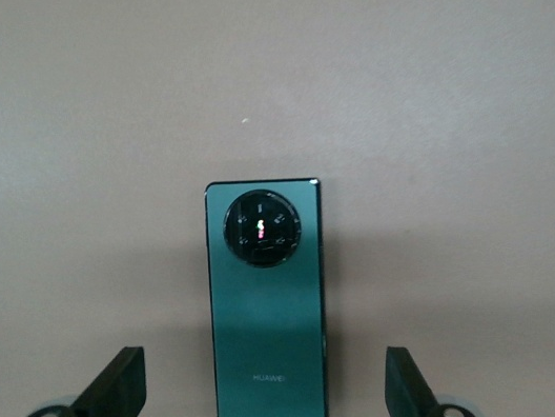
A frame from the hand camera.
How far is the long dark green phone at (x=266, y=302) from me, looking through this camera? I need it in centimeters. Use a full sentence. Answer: Looking through the camera, the long dark green phone at (x=266, y=302) is about 25.0 centimeters away.
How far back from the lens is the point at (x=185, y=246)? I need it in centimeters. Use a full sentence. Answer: The camera is separated from the point at (x=185, y=246) by 26.8 centimeters.
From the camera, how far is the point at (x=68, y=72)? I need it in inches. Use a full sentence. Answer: In this image, the depth of the point at (x=68, y=72) is roughly 10.6 inches.
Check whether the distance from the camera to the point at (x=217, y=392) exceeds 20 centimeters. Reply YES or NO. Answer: YES
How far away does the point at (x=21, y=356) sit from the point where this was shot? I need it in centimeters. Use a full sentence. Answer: The camera sees the point at (x=21, y=356) at a depth of 28.8 centimeters.
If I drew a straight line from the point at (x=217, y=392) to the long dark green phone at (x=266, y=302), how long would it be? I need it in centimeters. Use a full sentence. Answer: The real-world distance between the point at (x=217, y=392) and the long dark green phone at (x=266, y=302) is approximately 6.7 centimeters.
